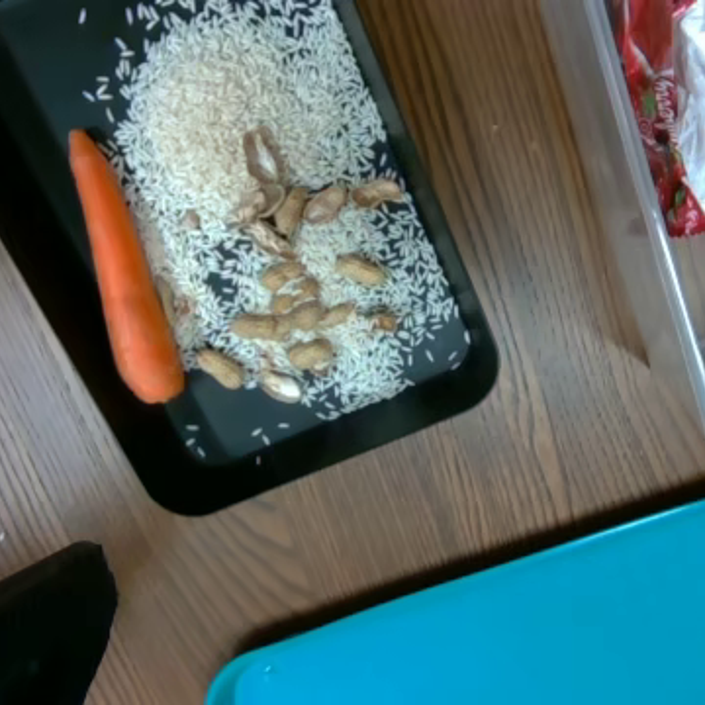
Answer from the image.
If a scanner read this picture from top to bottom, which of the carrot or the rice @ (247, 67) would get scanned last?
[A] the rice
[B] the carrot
B
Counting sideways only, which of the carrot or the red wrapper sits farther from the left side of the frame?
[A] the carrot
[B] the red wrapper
B
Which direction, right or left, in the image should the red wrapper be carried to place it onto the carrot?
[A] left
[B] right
A
